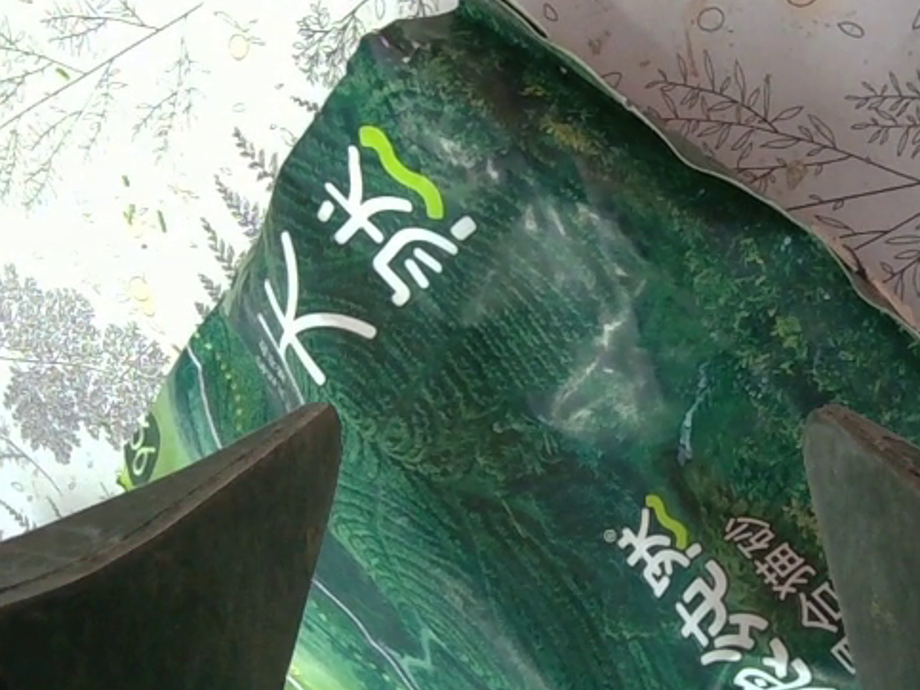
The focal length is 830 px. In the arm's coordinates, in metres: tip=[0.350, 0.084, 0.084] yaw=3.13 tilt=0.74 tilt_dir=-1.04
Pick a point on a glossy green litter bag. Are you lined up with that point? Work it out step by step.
Glossy green litter bag: at (570, 328)
Going straight down, the gripper lands at: (644, 365)
Offset right in the picture ≈ -0.016 m
Offset up in the picture ≈ 0.008 m
Picture right, in the arm's axes = (cos(yaw), sin(yaw)) = (cos(3.13), sin(3.13)) = (-1.000, 0.012)
Picture up, in the arm's axes = (-sin(yaw), cos(yaw)) = (-0.012, -1.000)
Move = offset right * picture right + offset up * picture up = -0.016 * (-1.000, 0.012) + 0.008 * (-0.012, -1.000) = (0.016, -0.008) m
New position = tip + move = (0.350, 0.084) + (0.016, -0.008) = (0.366, 0.076) m
Length of the move = sqrt(0.016^2 + (-0.008)^2) = 0.018 m
Lined up (within 0.02 m)? 0.018 < 0.02, so yes
